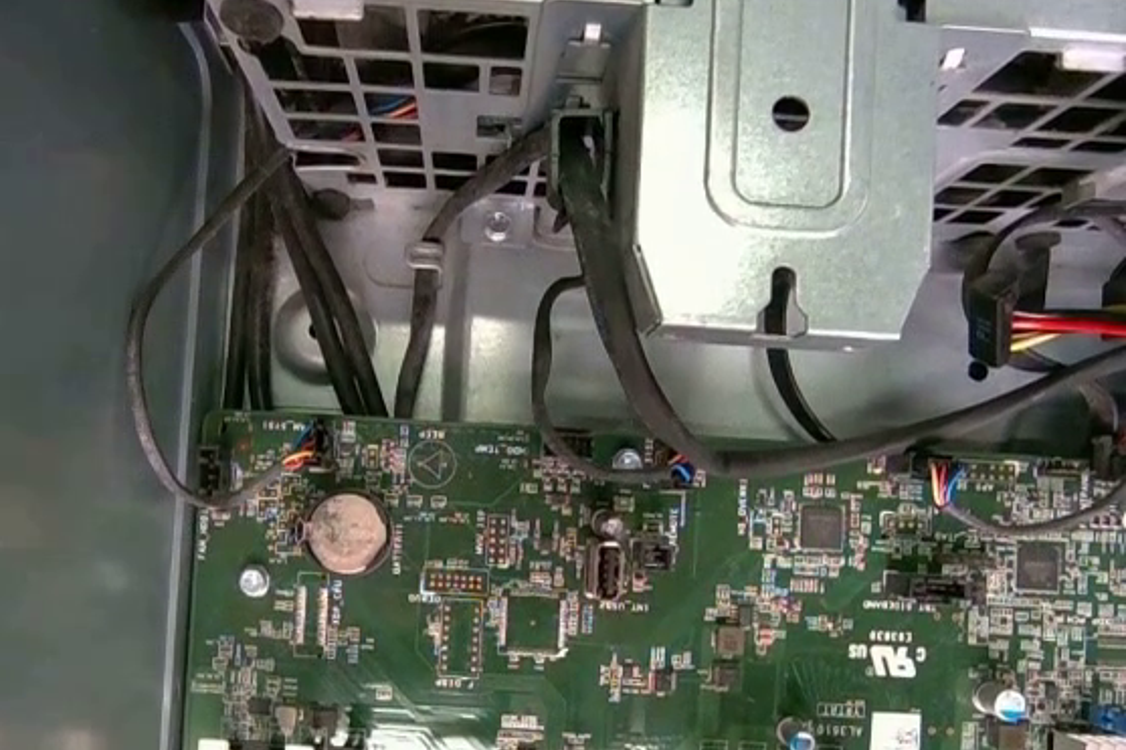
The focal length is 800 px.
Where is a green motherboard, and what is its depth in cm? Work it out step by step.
Position in the image: (441, 617)
Endpoints: (187, 682), (1084, 719)
Size in the image = √((1084 - 187)² + (719 - 682)²) = 898 px
True size ≈ 23.5 cm
Depth = focal length · true size / size in the image = 800 · 23.5 / 898 = 20.9 cm
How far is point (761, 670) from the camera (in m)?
0.21
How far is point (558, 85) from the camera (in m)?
0.16
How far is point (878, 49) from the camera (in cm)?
12.8
